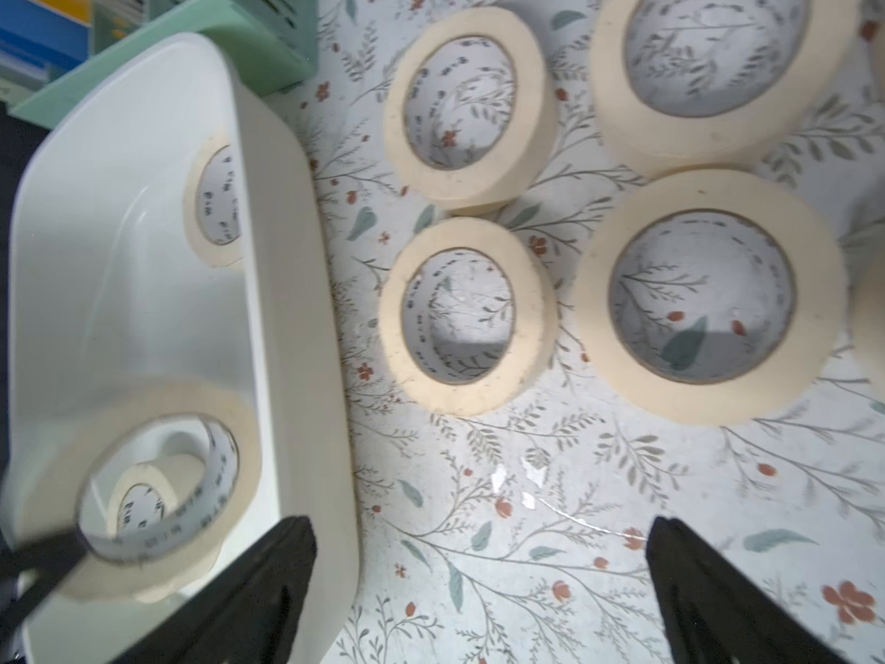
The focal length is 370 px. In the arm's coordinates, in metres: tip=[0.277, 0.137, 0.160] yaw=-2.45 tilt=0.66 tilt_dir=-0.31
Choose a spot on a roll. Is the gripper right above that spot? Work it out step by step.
Roll: at (727, 114)
Spot straight below the gripper: (580, 430)
Error right in the picture: about 0.079 m
Error up in the picture: about 0.155 m
Picture right, in the arm's axes = (cos(yaw), sin(yaw)) = (cos(-2.45), sin(-2.45)) = (-0.770, -0.638)
Picture up, in the arm's axes = (-sin(yaw), cos(yaw)) = (0.638, -0.770)
Move = error right * picture right + error up * picture up = 0.079 * (-0.770, -0.638) + 0.155 * (0.638, -0.770) = (0.038, -0.170) m
New position = tip + move = (0.277, 0.137) + (0.038, -0.170) = (0.315, -0.033) m
Distance to move = sqrt(0.038^2 + (-0.170)^2) = 0.174 m
Lined up (within 0.02 m)? 0.174 >= 0.02, so no
